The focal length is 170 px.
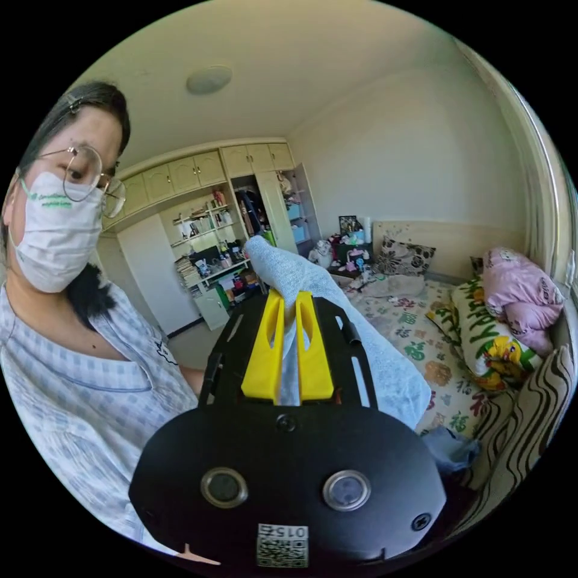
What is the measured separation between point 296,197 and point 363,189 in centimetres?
142.5

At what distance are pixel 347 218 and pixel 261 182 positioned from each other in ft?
5.149

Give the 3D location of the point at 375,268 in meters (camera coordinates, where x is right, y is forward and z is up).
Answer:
(1.129, 1.991, 0.306)

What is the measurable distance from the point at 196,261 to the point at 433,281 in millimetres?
3503

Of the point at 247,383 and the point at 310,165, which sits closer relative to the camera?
the point at 247,383

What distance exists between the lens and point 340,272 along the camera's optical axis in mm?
2372

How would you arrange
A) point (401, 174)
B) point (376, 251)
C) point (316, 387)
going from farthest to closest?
point (376, 251) > point (401, 174) > point (316, 387)

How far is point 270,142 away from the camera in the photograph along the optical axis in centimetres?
231.7

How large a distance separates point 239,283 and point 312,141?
2.866 meters

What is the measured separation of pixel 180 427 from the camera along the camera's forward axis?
39mm

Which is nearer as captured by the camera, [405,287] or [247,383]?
[247,383]

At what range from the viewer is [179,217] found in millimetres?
2495

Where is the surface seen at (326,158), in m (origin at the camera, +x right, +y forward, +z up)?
(0.612, 2.144, 2.127)

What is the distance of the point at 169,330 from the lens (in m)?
2.982

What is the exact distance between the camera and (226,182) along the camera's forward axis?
230.6 centimetres

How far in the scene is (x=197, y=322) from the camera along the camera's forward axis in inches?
131.58

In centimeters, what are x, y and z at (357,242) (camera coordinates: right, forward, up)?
(97.0, 215.5, 68.3)

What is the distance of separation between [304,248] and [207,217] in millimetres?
1945

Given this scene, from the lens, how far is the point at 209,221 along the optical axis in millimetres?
2722

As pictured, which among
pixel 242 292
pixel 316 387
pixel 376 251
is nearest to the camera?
pixel 316 387

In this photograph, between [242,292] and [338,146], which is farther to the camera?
[242,292]

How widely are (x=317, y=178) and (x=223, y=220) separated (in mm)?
1836

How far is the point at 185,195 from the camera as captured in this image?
2.175 m
